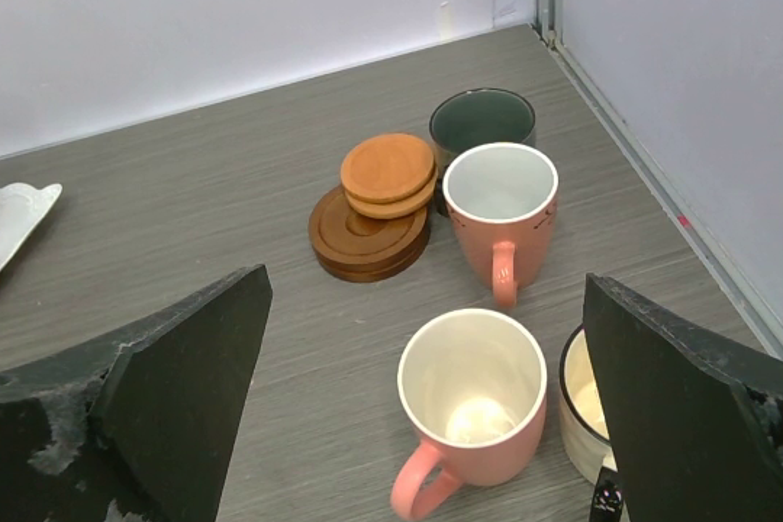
<question>Suppose the pink mug at x=474, y=367 doesn't move. Would the gripper need to move left to come in line with it?
(1) Yes (2) No</question>
<answer>2</answer>
<question>If you had to move the dark green mug at x=474, y=118 by hand to line it up with the gripper, which sideways direction in the image would you move it?
(1) right (2) left</question>
<answer>2</answer>
<question>Toward the pink mug at x=474, y=367 in the image: is the dark green mug at x=474, y=118 moved up or down?
(1) up (2) down</question>
<answer>2</answer>
